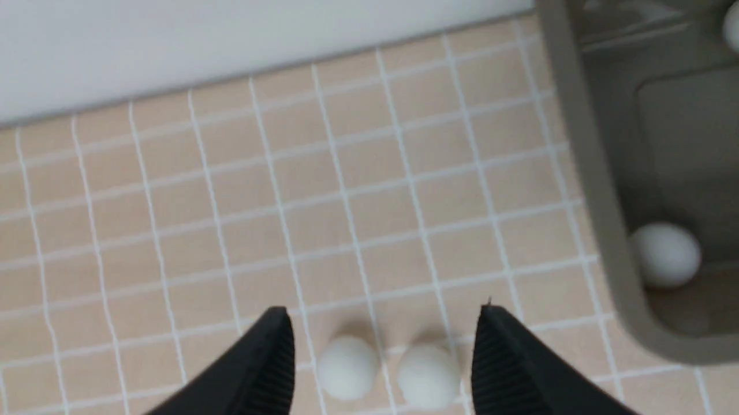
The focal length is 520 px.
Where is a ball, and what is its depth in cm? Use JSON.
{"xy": [347, 366], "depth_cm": 34.2}
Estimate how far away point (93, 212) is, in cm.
39.7
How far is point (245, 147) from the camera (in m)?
0.385
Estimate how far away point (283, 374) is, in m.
0.104
